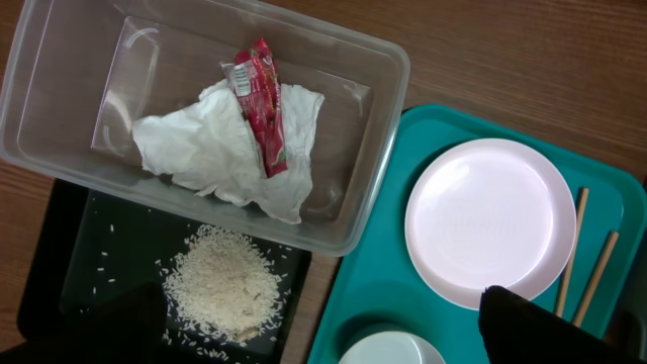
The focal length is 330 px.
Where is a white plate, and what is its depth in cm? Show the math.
Location: (490, 217)
Endpoints: (405, 237), (573, 206)
Size in pixels = sqrt((573 - 405)^2 + (237 - 206)^2) = 171 px
Physical size ≈ 19.0 cm
Depth = focal length * physical size / size in pixels = 330 * 19.0 / 171 = 36.7 cm
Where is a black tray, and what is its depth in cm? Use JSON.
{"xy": [145, 237], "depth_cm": 36.7}
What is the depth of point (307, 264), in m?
0.371
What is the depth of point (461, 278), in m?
0.372
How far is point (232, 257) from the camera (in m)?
0.368
